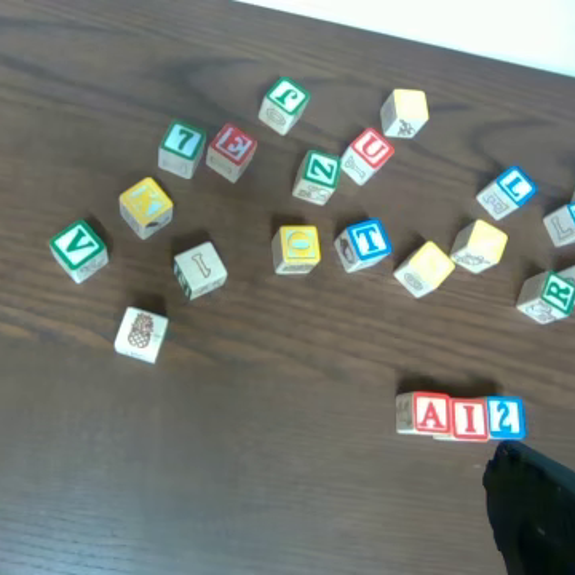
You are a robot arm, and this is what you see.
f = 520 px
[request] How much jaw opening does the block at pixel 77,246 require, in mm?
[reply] ~33 mm
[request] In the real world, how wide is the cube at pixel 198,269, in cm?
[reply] ~3.3 cm
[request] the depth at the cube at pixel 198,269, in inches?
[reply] ~15.1 in
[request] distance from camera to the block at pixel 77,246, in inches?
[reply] ~14.7 in
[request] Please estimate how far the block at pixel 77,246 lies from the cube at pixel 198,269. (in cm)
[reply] ~8.9 cm
